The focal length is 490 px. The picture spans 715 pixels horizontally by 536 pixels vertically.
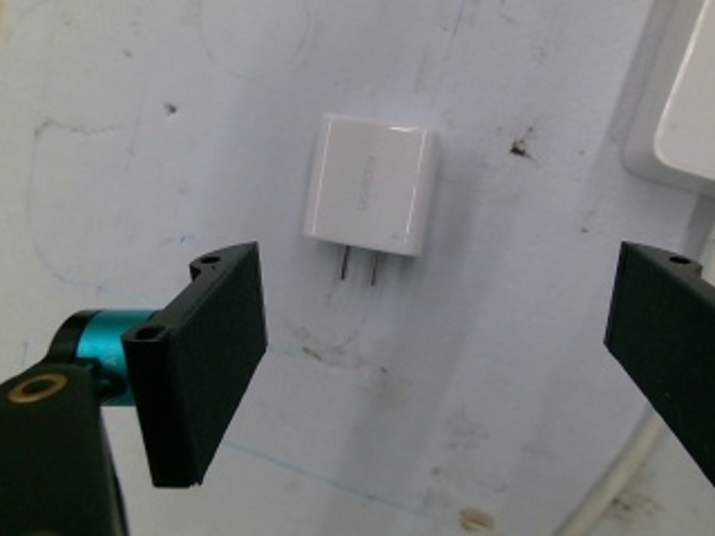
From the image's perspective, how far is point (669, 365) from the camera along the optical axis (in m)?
0.086

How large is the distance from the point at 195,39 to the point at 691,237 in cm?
22.6

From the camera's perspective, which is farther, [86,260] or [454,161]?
[86,260]

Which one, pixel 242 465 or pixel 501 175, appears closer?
pixel 501 175

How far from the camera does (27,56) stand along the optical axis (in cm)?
23.6

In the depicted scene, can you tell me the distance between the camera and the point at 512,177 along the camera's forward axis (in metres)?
0.196

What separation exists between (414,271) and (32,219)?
7.28 inches

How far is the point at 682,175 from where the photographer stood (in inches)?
6.35

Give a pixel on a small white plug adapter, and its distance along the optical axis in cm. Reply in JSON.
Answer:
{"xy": [372, 186], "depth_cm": 19.3}

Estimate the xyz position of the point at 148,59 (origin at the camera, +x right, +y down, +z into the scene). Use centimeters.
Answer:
(-9.3, -9.4, 22.4)

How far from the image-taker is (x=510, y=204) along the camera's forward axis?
0.197 meters

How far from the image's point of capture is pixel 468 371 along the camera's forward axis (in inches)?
8.14

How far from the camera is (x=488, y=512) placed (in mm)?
210

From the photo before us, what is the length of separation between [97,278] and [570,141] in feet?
0.729

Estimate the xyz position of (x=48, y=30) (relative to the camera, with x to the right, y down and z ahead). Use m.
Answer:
(-0.142, -0.110, 0.233)

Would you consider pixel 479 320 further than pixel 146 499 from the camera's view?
No

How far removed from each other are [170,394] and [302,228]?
0.482 feet

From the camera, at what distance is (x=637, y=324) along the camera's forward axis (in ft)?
0.323
